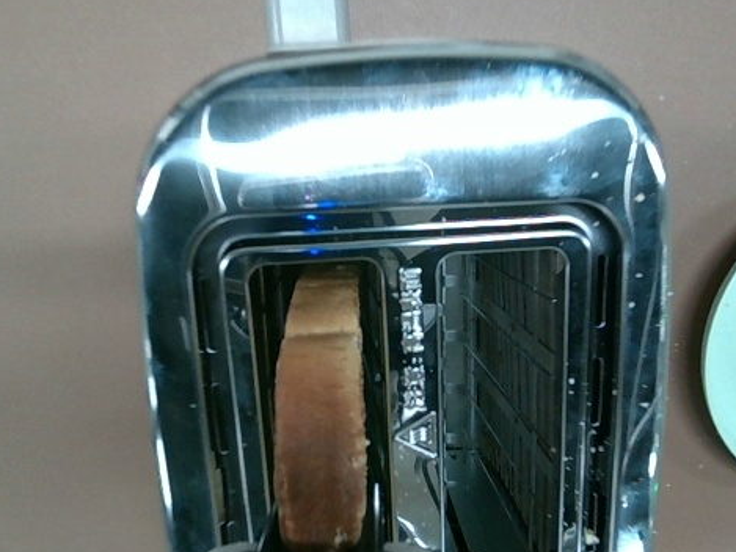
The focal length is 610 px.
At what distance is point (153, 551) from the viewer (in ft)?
1.241

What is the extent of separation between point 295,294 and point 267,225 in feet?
0.064

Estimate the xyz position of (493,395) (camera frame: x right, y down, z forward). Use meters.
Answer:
(0.052, 0.050, 0.253)

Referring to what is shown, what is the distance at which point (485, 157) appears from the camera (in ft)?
0.517

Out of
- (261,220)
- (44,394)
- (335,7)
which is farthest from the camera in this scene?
(44,394)

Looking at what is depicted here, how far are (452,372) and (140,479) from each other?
0.205m

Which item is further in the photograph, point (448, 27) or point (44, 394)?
point (44, 394)

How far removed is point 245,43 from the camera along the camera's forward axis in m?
0.322

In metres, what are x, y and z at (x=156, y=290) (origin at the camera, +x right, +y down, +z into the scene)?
(-0.057, 0.004, 0.163)

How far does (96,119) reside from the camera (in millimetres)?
325

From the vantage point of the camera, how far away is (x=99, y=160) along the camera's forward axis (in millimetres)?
329

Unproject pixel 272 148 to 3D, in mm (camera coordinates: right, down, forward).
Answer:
(-24, -32, 155)

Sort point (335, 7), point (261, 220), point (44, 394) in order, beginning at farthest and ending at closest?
point (44, 394) > point (335, 7) > point (261, 220)

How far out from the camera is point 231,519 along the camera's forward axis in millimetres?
176

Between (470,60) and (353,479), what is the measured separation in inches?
4.17

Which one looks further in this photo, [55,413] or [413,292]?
[55,413]

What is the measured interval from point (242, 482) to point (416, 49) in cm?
12.9

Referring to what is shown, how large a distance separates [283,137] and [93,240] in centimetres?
22.6

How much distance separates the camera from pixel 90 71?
0.320m

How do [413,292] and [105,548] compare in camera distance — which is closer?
[413,292]

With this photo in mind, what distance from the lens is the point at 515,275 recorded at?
213 millimetres

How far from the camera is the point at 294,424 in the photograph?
0.122 metres
